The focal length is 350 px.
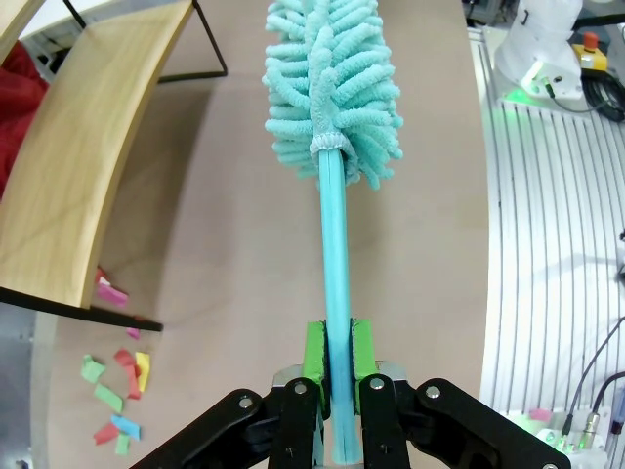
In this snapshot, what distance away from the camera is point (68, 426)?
38.4 cm

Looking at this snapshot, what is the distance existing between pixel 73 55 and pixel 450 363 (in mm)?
650

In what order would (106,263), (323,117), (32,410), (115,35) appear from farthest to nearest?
(32,410) > (106,263) > (115,35) > (323,117)

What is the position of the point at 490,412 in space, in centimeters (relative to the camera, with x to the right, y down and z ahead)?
(4.9, 4.9, 8.4)

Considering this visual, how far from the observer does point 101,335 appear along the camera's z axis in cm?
42.1

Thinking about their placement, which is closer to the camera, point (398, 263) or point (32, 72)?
point (398, 263)

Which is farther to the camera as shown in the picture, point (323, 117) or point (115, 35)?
point (115, 35)

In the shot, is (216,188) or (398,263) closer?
(398,263)

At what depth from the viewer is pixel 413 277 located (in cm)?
40.5

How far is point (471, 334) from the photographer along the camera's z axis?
378mm

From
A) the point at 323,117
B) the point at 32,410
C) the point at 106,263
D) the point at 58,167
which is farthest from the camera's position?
the point at 32,410

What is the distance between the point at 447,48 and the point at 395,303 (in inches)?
16.67

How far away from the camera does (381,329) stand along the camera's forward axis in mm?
392

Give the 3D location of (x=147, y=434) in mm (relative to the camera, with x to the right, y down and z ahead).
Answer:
(-221, 252, 377)

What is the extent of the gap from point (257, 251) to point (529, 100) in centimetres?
62.6

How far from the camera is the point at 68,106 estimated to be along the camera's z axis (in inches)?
13.36

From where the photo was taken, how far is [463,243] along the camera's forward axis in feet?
1.343

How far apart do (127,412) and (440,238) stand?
466 millimetres

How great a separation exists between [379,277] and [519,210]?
0.336 meters

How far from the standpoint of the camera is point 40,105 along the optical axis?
1.156 ft

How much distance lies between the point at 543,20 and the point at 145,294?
796 mm

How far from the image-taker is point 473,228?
413 mm

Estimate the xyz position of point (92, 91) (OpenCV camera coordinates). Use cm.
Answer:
(-27.3, -18.0, 34.0)
